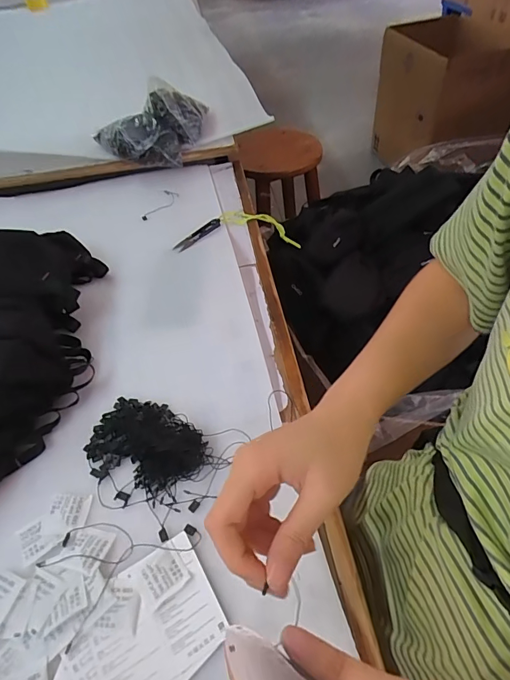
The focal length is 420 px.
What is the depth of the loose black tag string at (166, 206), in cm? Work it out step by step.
Opposite edges: (170, 191), (145, 221)
True size ≈ 7.1 cm
Size in the image = sqrt((170 - 145)^2 + (221 - 191)^2) = 39 px
Depth = focal length * true size / size in the image = 420 * 7.1 / 39 = 76.5 cm
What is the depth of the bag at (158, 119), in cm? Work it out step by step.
Opposite edges: (170, 84), (118, 158)
True size ≈ 17.1 cm
Size in the image = sqrt((170 - 118)^2 + (158 - 84)^2) = 90 px
Depth = focal length * true size / size in the image = 420 * 17.1 / 90 = 79.8 cm
